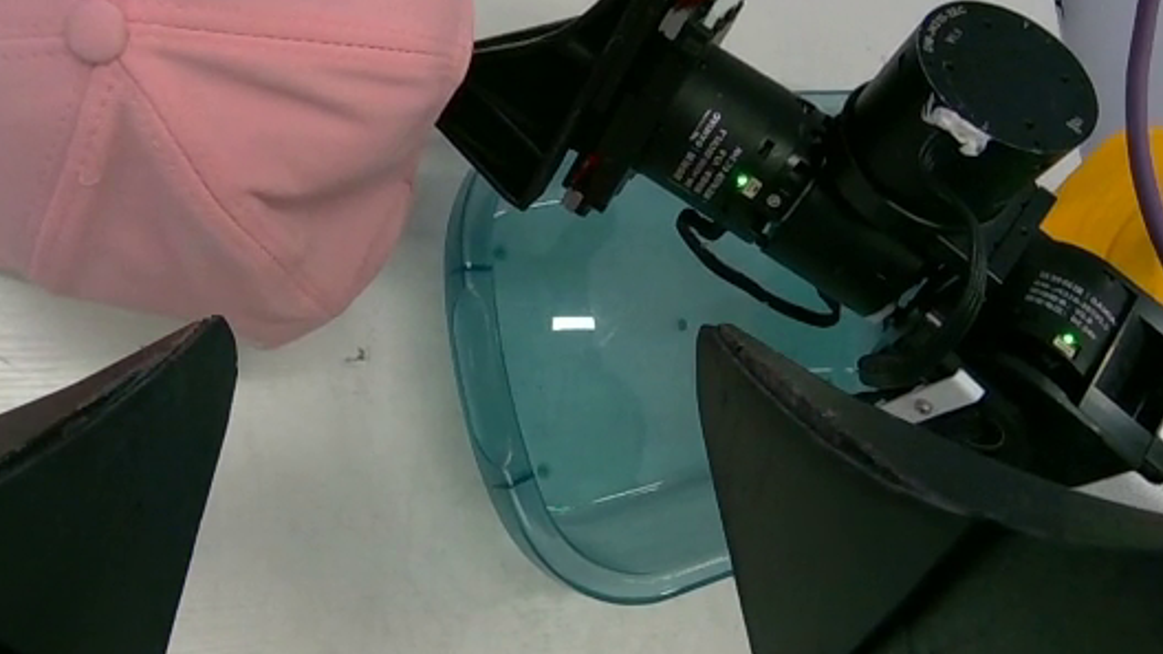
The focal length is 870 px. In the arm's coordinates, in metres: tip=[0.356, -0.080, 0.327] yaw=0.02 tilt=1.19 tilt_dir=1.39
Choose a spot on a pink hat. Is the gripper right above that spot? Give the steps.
Pink hat: pixel (153, 71)
Spot straight below the gripper: (200, 411)
Error right in the picture ≈ -0.052 m
Error up in the picture ≈ 0.071 m
Picture right, in the arm's axes = (cos(yaw), sin(yaw)) = (cos(0.02), sin(0.02)) = (1.000, 0.020)
Picture up, in the arm's axes = (-sin(yaw), cos(yaw)) = (-0.020, 1.000)
Move = error right · picture right + error up · picture up = -0.052 · (1.000, 0.020) + 0.071 · (-0.020, 1.000) = (-0.053, 0.070) m
Target = tip + move = (0.356, -0.080) + (-0.053, 0.070) = (0.303, -0.010) m
Length of the move = √((-0.053)² + 0.070²) = 0.088 m
Lined up (within 0.02 m)? 0.088 ≥ 0.02, so no
